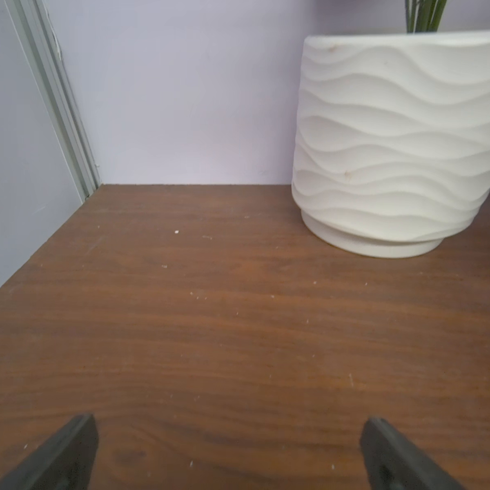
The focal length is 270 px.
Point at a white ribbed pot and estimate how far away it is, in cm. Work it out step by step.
Location: (417, 111)
Opposite edges: (433, 33), (443, 238)
Size in the image = √((443 - 433)² + (238 - 33)²) = 205 px
Real size ≈ 17.6 cm
Depth = focal length · real size / size in the image = 270 · 17.6 / 205 = 23.2 cm
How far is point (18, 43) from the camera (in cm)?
35.6
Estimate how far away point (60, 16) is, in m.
0.378
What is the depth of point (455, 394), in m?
0.194
